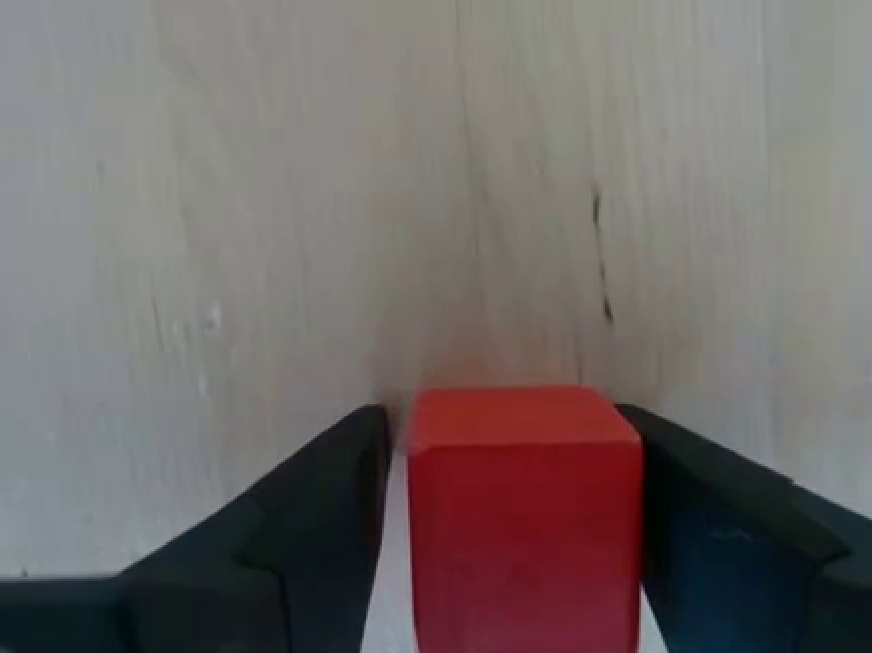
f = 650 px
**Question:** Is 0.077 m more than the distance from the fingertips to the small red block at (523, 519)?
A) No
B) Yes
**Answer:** B

